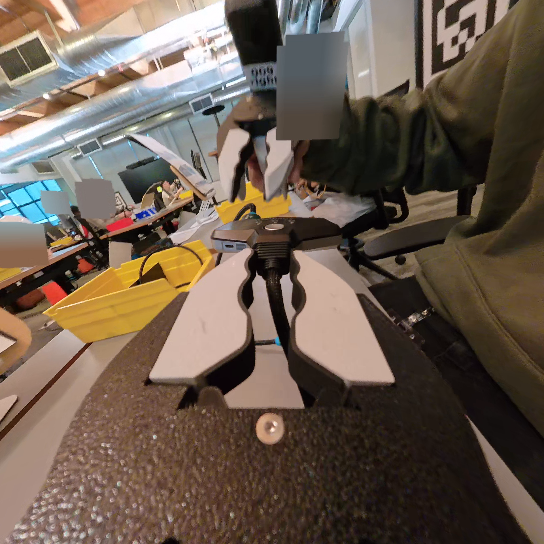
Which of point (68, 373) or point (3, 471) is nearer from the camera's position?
point (3, 471)

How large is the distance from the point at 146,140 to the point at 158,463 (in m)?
1.459

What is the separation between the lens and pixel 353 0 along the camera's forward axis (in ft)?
10.510

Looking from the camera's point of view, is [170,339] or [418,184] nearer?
[170,339]

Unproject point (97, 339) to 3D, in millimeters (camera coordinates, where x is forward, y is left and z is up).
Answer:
(500, 382, -147)

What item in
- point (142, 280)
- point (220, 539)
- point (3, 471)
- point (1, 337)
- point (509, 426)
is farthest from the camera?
point (142, 280)

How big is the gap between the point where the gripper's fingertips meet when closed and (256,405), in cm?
19.6

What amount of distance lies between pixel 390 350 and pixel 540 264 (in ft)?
0.809

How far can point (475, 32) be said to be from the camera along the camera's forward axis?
474 millimetres

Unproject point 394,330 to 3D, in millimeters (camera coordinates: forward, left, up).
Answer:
(77, -41, -20)

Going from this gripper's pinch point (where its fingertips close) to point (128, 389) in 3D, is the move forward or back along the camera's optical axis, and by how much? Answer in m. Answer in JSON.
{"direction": "back", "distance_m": 0.083}

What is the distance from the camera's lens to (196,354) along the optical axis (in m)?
0.069

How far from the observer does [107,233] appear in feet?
10.269

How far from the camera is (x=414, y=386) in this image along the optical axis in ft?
0.200

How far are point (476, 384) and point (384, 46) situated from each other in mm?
4416

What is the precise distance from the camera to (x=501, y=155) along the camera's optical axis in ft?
0.842

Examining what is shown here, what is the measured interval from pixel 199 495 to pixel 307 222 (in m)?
0.156

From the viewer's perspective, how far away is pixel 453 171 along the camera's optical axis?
1.086 ft

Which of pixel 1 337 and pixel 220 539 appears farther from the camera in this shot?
pixel 1 337

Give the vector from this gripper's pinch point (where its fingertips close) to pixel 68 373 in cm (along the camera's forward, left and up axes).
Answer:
(28.5, 38.1, -20.2)

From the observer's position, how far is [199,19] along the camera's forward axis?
2.724 metres

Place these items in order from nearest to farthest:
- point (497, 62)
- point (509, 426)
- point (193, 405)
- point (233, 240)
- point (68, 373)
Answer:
point (193, 405), point (233, 240), point (509, 426), point (497, 62), point (68, 373)

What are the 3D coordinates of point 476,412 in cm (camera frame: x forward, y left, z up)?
(21.2, -19.0, -13.0)

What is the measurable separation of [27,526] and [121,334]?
53.5 cm

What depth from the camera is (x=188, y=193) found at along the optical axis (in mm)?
4748

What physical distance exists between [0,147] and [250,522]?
8126mm

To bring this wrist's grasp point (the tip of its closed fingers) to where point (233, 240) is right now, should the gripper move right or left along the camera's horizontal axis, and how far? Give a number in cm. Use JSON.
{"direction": "left", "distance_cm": 2.8}
